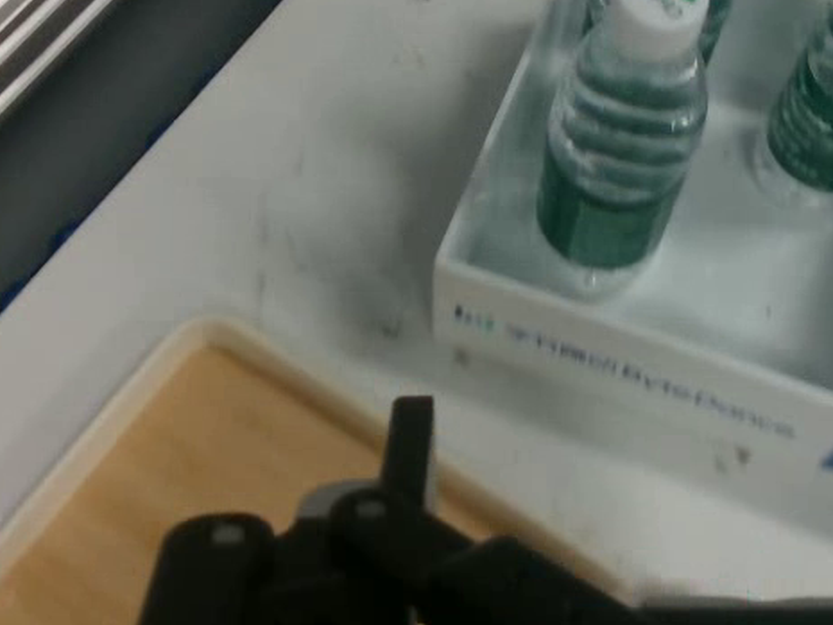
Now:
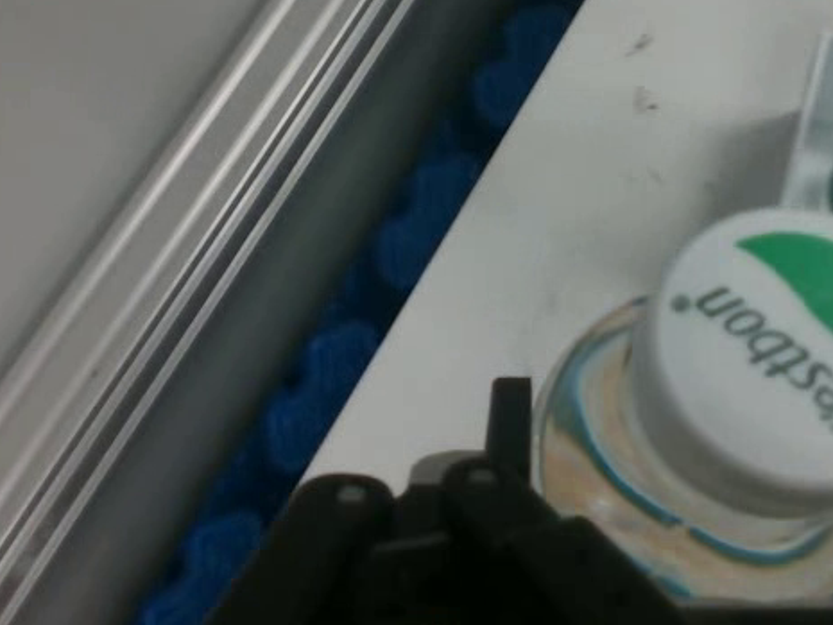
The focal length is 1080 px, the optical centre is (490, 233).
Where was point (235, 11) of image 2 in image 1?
out of view
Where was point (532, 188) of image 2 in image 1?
[297, 57]
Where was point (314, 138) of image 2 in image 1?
[88, 7]
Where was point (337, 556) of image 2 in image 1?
on the gripper
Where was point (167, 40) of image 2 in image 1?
out of view
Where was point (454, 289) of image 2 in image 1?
[201, 141]
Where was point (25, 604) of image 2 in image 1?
out of view
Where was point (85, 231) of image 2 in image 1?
out of view
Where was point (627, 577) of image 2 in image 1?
on the gripper
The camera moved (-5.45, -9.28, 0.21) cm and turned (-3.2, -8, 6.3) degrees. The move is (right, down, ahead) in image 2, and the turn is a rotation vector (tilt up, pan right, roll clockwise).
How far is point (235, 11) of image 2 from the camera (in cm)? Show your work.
Same point in image 1: out of view, so can't triangulate
Depth ≈ 67.3 cm
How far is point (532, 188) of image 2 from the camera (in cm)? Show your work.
Same point in image 1: (297, 57)
Lens distortion: small
Corrected for the turn = (297, 57) rotated by (3.2, 8, -6.3) degrees = (427, 12)
Disparity in y = 12 - 188 = -176 px
Pixels from centre = 12 - 233 = -221 px
Depth = (focal length · move down - pixels from centre · move ahead) / disparity = (1080 · (-9.28) - (-221) · 0.21) / (-176) = (-10022.4 - (-46.41)) / (-176) = -9975.99 / (-176) = 56.7 cm
